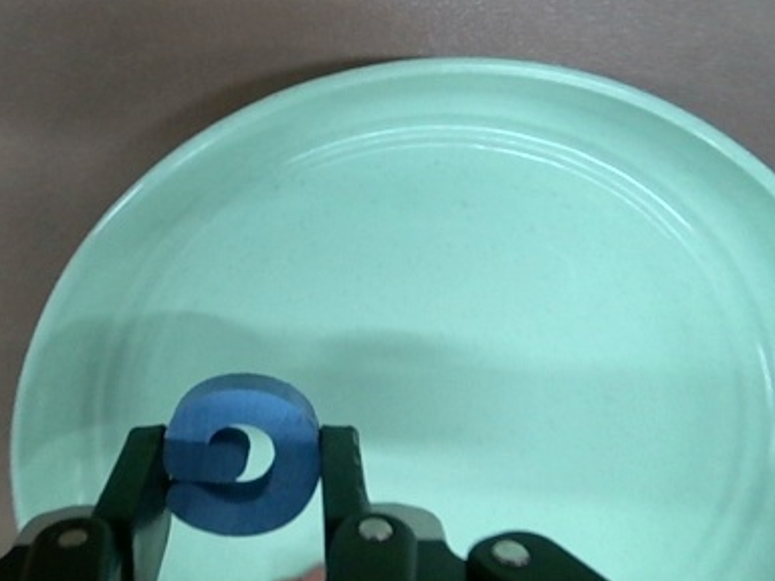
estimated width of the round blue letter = 30 mm
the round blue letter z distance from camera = 153 mm
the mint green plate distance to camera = 184 mm
